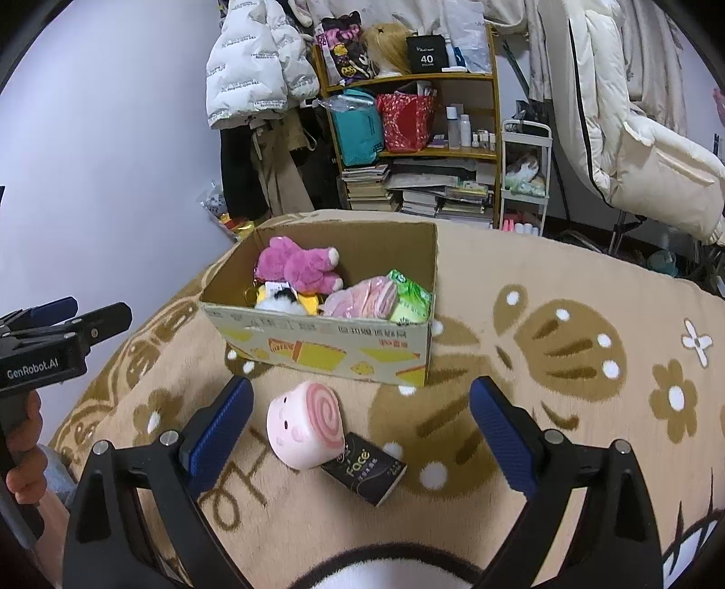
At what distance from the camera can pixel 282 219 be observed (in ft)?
2.31

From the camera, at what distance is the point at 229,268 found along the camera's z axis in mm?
317

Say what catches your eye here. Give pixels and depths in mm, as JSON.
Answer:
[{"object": "green pack", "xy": [410, 296], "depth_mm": 272}, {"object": "magenta plush", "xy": [301, 265], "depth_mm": 331}, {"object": "black packet", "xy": [369, 471], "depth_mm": 210}, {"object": "box", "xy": [326, 317], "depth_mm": 223}, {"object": "pink bag", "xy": [362, 296], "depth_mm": 245}, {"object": "pink roll toy", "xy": [304, 424], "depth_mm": 208}]

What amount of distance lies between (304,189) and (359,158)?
29.1cm

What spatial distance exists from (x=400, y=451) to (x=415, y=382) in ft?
0.24

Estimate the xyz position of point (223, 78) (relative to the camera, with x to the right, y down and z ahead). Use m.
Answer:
(-0.477, -0.764, 0.643)

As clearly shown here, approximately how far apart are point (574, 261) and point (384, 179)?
2.947 ft

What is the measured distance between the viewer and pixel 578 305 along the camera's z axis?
0.31 meters

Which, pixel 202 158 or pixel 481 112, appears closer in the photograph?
pixel 481 112

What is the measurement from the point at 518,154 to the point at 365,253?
1028 millimetres

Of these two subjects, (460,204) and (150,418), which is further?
(460,204)

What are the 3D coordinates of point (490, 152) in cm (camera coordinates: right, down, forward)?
(49.6, -57.4, 89.2)

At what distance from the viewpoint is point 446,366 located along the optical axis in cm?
29.2

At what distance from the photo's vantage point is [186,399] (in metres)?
0.30

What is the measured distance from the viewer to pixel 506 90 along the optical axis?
0.83 metres

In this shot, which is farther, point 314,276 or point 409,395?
point 314,276

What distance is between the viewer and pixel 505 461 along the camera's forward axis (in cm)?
7.1

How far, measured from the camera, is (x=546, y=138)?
69.2 centimetres
